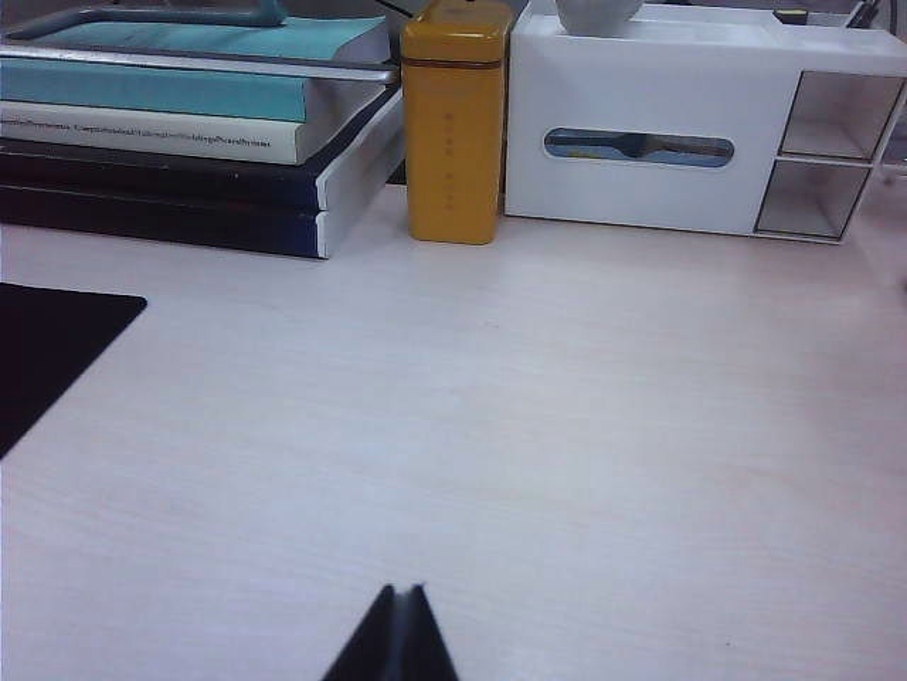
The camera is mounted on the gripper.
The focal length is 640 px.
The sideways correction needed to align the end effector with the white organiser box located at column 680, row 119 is 139 millimetres to the right.
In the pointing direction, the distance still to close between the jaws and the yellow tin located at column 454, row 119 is 340 millimetres.
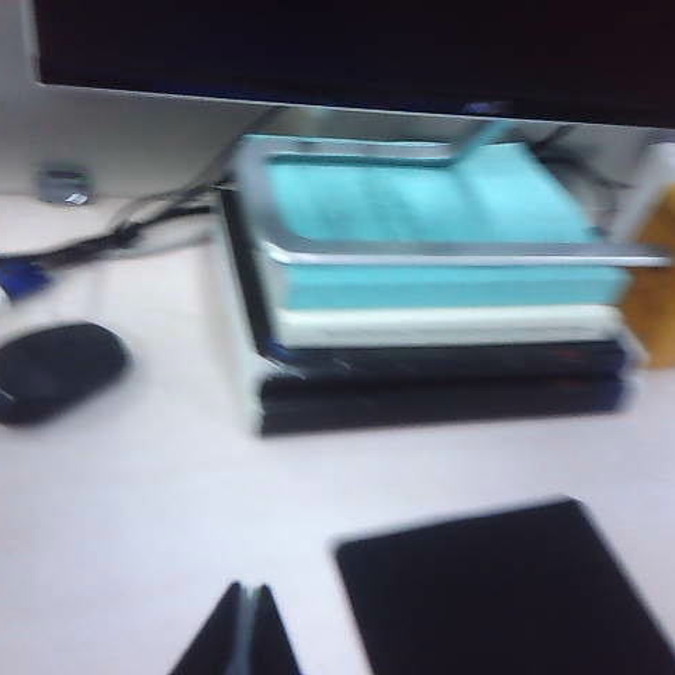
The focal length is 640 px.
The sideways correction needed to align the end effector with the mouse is 154 millimetres to the left.
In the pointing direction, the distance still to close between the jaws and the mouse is 268 millimetres.
